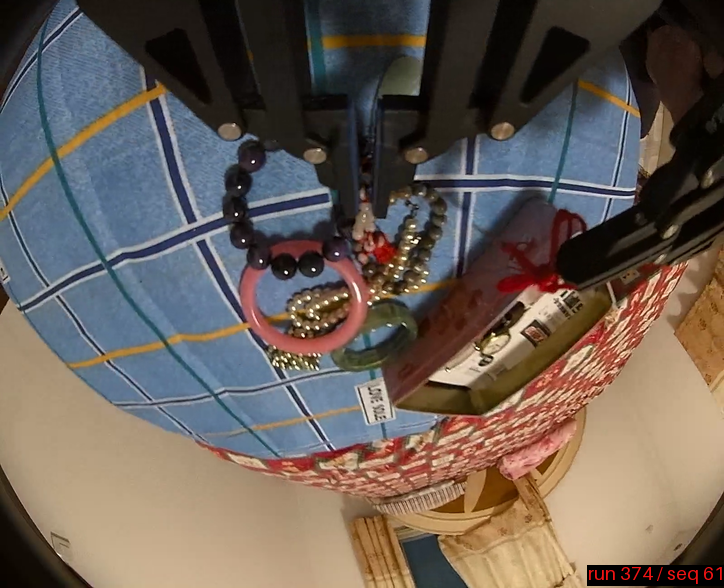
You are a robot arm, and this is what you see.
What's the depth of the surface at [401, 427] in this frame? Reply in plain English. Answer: The surface at [401, 427] has a depth from the camera of 33.6 centimeters.
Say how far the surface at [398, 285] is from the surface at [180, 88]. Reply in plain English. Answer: The Euclidean distance from the surface at [398, 285] to the surface at [180, 88] measures 15.2 centimeters.
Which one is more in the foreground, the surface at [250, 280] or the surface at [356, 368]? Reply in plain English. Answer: Of the surface at [250, 280] and the surface at [356, 368], the shallower in depth is the surface at [250, 280].
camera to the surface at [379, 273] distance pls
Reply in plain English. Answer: Looking through the camera, the surface at [379, 273] is about 16.5 centimeters away.
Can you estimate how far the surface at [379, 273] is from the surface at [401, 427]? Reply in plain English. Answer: A string stretched from the surface at [401, 427] to the surface at [379, 273] would measure 26.9 centimeters.
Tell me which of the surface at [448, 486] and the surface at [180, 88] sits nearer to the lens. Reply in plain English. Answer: Of the surface at [448, 486] and the surface at [180, 88], the camera is closer to the surface at [180, 88].
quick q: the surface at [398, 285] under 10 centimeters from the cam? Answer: nope
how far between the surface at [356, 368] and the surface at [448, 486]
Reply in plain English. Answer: Between the surface at [356, 368] and the surface at [448, 486], the distance is 184.7 centimeters.
